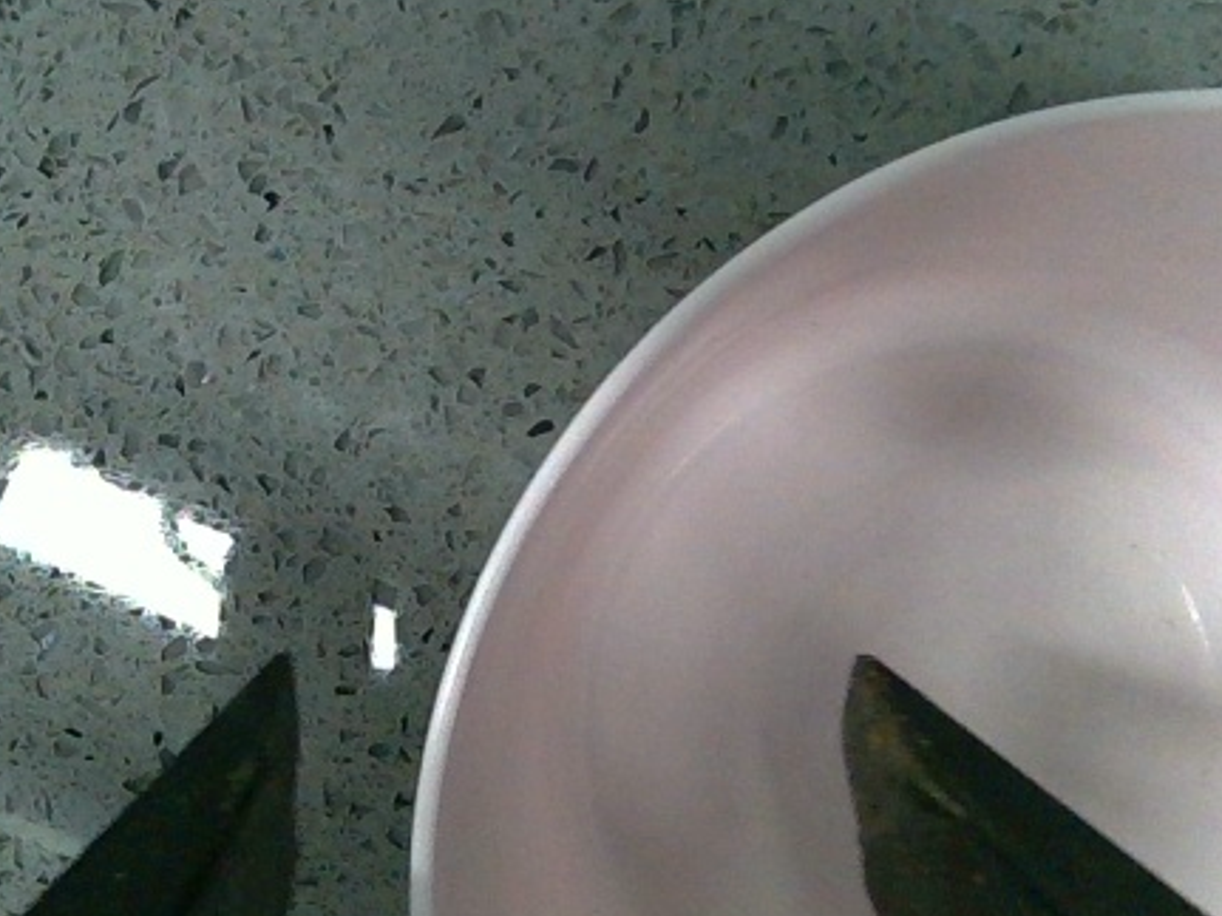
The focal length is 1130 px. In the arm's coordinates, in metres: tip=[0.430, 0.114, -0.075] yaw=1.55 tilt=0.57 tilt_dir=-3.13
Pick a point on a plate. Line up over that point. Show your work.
Plate: pixel (1007, 429)
Spot straight below the gripper: (535, 649)
Error right in the picture: about 0.050 m
Error up in the picture: about 0.025 m
Picture right, in the arm's axes = (cos(yaw), sin(yaw)) = (cos(1.55), sin(1.55)) = (0.021, 1.000)
Picture up, in the arm's axes = (-sin(yaw), cos(yaw)) = (-1.000, 0.021)
Move = error right * picture right + error up * picture up = 0.050 * (0.021, 1.000) + 0.025 * (-1.000, 0.021) = (-0.024, 0.051) m
Target = tip + move = (0.430, 0.114) + (-0.024, 0.051) = (0.406, 0.165) m
Length of the move = sqrt((-0.024)^2 + 0.051^2) = 0.056 m
Lined up already (within 0.02 m)? 0.056 >= 0.02, so no
